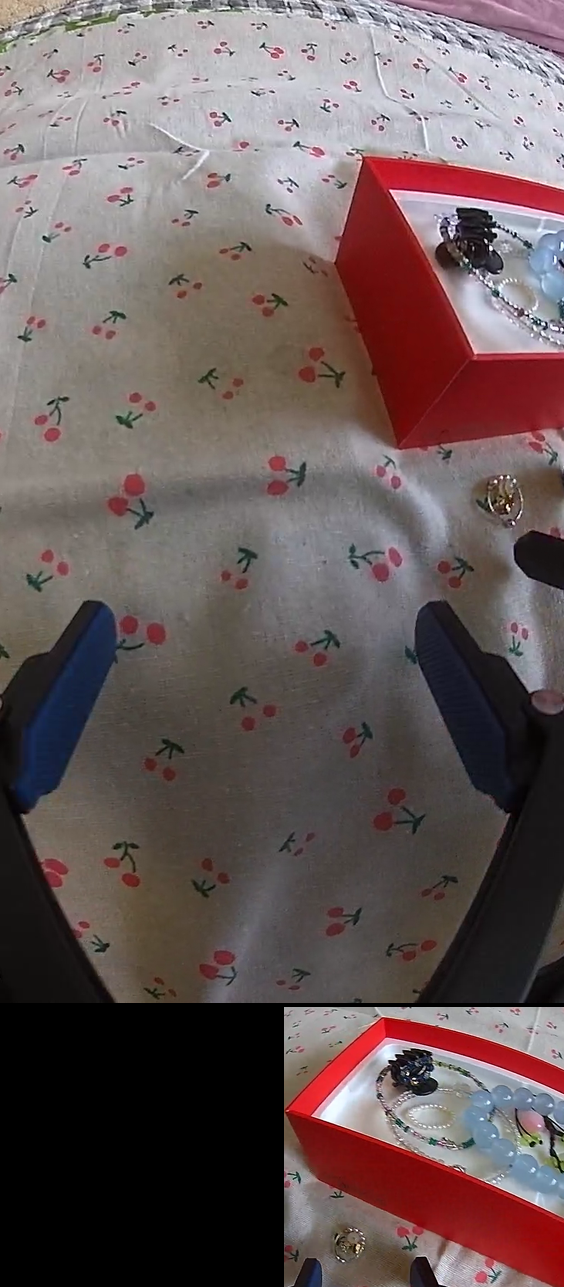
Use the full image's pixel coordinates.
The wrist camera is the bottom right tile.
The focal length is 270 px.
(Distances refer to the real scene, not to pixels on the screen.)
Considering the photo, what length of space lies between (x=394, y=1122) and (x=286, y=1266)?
0.089 metres

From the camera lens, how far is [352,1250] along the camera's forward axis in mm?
124

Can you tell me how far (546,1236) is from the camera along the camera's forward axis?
0.091 metres

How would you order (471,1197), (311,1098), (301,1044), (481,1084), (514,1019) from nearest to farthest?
1. (471,1197)
2. (311,1098)
3. (481,1084)
4. (301,1044)
5. (514,1019)

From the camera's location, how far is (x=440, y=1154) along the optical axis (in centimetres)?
11.5

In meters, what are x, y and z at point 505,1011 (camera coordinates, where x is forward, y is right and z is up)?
(0.289, 0.102, 0.161)

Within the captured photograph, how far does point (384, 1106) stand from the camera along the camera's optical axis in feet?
0.394

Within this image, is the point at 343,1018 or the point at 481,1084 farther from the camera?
the point at 343,1018

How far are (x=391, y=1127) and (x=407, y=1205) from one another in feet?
0.117

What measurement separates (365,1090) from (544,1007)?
0.283m

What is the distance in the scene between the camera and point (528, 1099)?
0.428 ft

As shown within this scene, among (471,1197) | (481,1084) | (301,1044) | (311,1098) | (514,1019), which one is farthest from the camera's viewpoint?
(514,1019)

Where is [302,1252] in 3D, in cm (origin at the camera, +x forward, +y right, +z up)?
(12.2, -6.1, -5.3)

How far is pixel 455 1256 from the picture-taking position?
126 millimetres

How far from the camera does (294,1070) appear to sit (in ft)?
0.654

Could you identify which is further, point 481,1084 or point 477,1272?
point 481,1084

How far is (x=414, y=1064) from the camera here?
0.131m

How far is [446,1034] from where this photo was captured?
0.149 m

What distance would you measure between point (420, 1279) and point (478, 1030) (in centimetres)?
23.2

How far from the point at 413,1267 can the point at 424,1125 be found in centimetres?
6.3

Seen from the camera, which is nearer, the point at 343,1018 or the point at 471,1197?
the point at 471,1197

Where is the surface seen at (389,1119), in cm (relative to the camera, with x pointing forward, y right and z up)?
(12.0, -1.5, 1.2)

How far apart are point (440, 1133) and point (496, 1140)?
0.025 meters
